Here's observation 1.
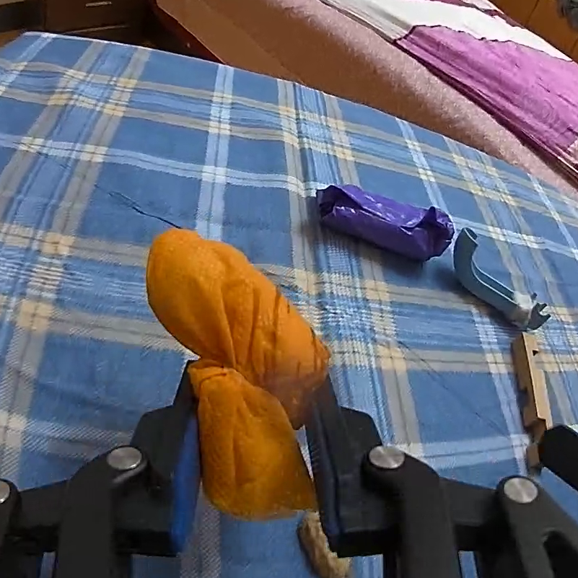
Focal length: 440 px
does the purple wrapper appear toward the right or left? right
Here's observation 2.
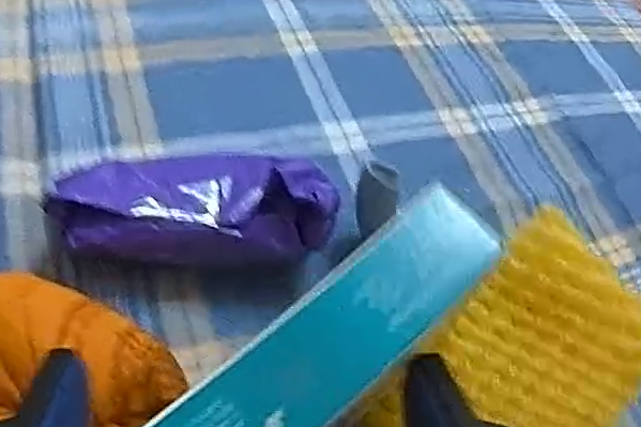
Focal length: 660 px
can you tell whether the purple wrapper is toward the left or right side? left
